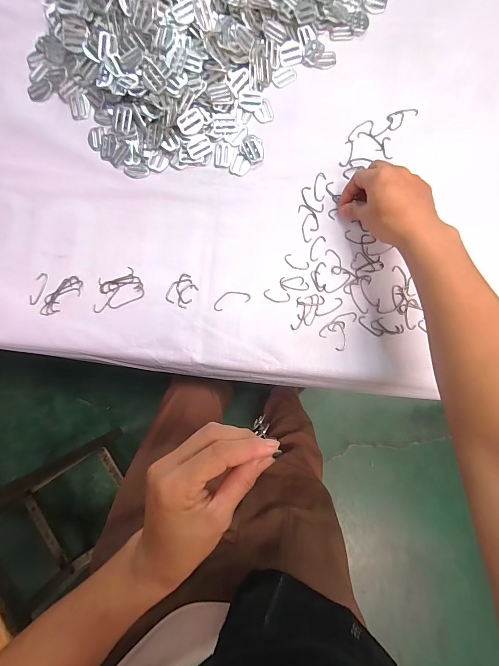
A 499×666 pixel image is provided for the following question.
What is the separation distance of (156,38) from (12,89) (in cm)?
20.2

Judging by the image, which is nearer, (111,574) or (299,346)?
(111,574)

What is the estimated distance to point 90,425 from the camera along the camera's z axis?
3.680 ft

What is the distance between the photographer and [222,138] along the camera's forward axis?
399 mm

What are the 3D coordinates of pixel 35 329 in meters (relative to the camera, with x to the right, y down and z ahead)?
(-0.262, -0.004, 0.376)

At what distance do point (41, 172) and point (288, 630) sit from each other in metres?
0.575

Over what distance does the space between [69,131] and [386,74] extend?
42.5cm

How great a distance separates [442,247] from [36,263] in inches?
17.59

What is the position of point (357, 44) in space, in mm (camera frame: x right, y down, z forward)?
(146, -388, 415)

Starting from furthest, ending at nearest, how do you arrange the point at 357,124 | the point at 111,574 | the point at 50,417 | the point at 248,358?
the point at 50,417
the point at 357,124
the point at 248,358
the point at 111,574

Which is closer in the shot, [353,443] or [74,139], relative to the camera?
[74,139]

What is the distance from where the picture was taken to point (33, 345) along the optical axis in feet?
1.234

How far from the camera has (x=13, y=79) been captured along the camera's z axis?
404mm

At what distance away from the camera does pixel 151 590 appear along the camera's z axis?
213 millimetres

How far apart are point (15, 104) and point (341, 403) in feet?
3.671

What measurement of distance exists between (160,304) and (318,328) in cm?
19.4

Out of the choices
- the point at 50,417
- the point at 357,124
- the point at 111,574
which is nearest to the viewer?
the point at 111,574

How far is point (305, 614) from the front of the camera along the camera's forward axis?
0.952ft

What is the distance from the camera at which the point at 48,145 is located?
397 mm

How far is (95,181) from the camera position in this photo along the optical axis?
39.2 cm

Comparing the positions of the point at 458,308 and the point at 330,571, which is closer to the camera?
the point at 458,308

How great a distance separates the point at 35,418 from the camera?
1078mm

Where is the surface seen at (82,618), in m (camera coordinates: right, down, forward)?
(-0.119, 0.203, 0.218)
